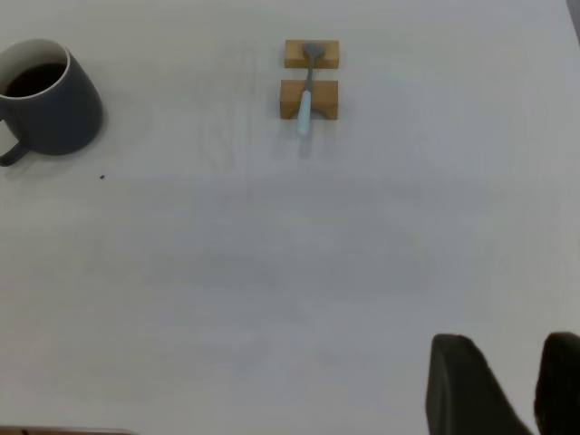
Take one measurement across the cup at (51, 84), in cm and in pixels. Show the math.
True size ≈ 11.2 cm
Edges: (51, 41), (51, 155)
Apparent size = 155 - 41 = 114 px
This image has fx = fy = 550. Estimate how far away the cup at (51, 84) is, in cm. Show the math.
Depth = focal length × true size / apparent size = 550 × 11.2 / 114 = 54.0 cm
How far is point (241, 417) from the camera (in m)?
0.44
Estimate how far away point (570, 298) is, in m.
0.49
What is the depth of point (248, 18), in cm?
67.1
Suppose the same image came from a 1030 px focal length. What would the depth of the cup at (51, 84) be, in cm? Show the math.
Depth = focal length × true size / apparent size = 1030 × 11.2 / 114 = 101.2 cm
